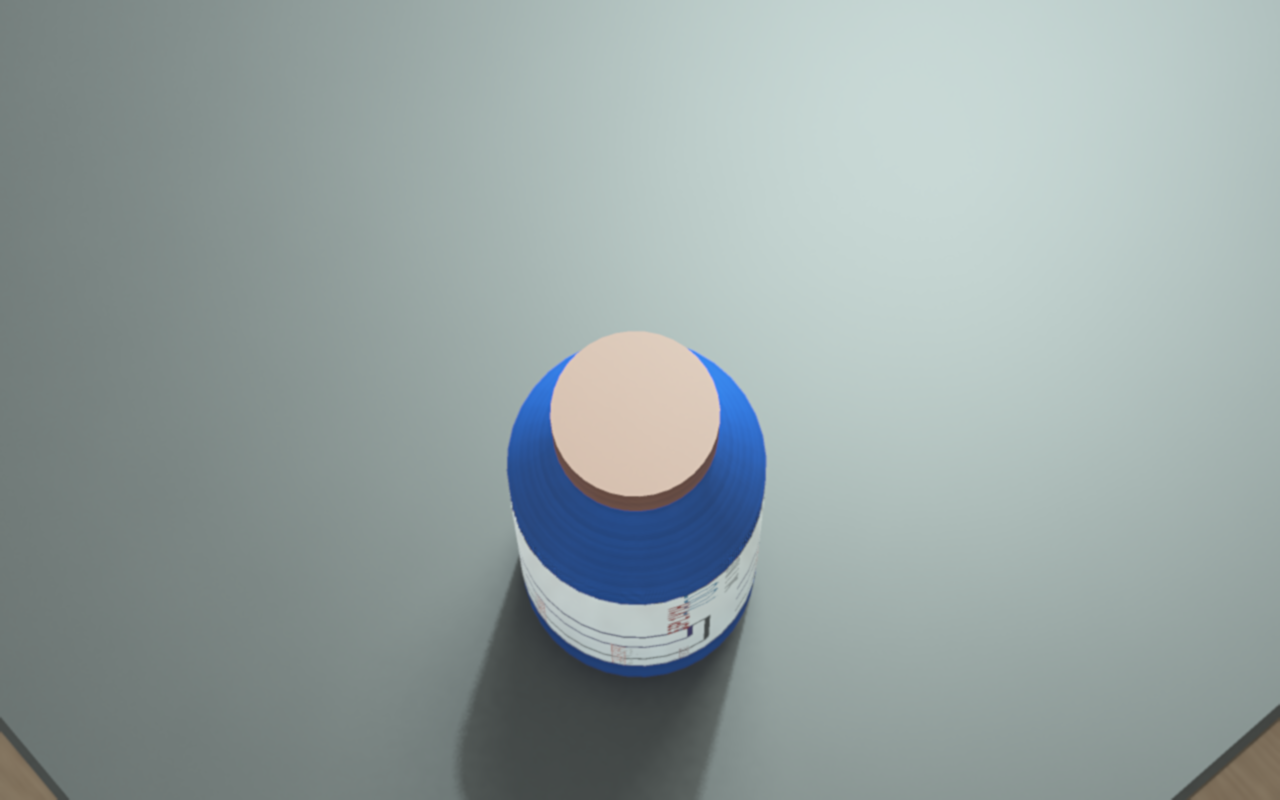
Question: Range to point x=1034, y=578?
(A) 89.1 centimeters
(B) 59.8 centimeters
(C) 132.7 centimeters
Answer: (A)

Question: How far does the bottle at pixel x=637, y=503 lie from the point of view of this shot?
(A) 330.5 centimeters
(B) 76.0 centimeters
(C) 689.1 centimeters
(D) 158.5 centimeters
Answer: (B)

Question: How far away from the viewer does point x=501, y=518 sit?
(A) 348.4 centimeters
(B) 176.6 centimeters
(C) 89.5 centimeters
Answer: (C)

